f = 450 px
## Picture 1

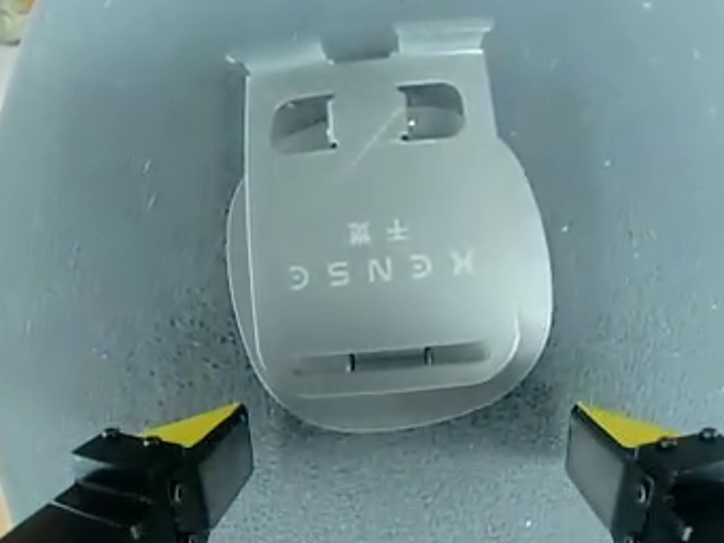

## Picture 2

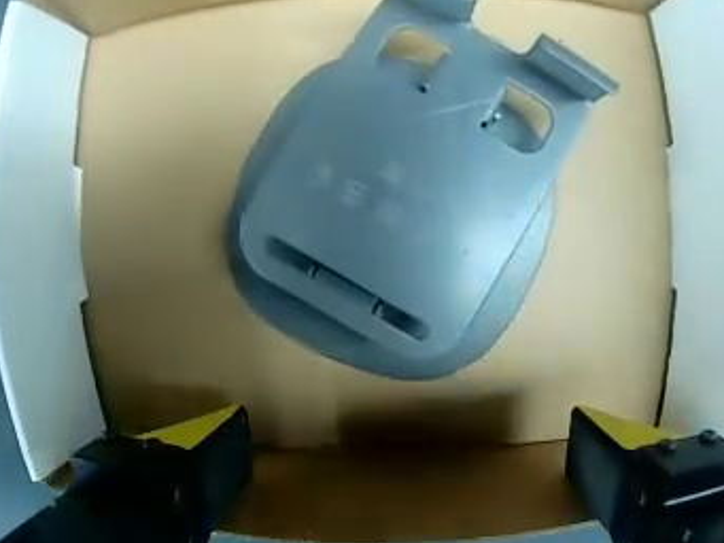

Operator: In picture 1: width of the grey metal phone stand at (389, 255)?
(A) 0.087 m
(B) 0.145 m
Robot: (A)
